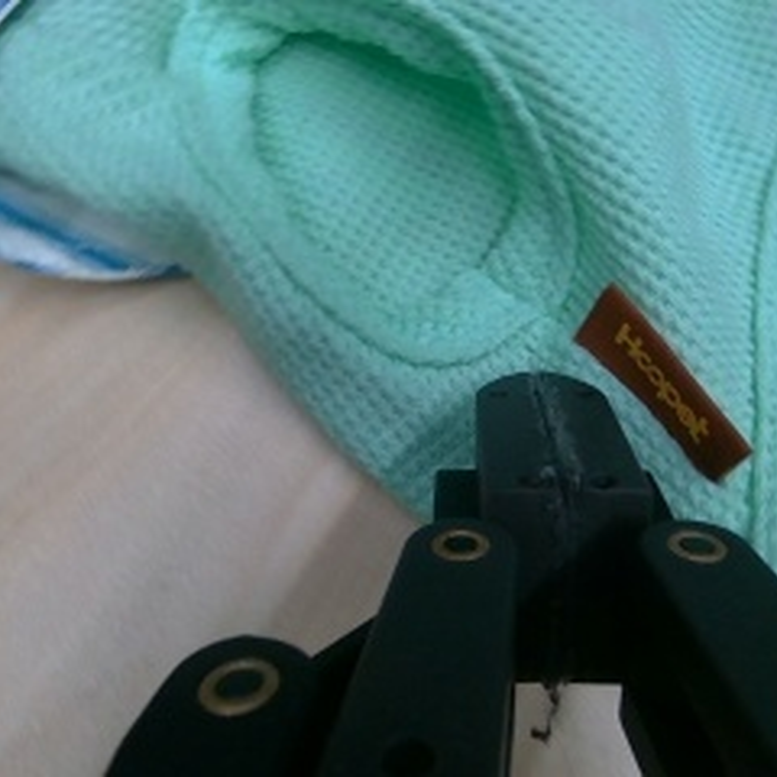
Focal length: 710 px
The real-world length of the brown label located at [616, 335] comes to approximately 1.1 in.
The Euclidean distance from the brown label located at [616, 335] to the blue-striped cloth located at [21, 225] measures 4.0 in.
For the brown label located at [616, 335] versus the blue-striped cloth located at [21, 225], the deeper object is the blue-striped cloth.
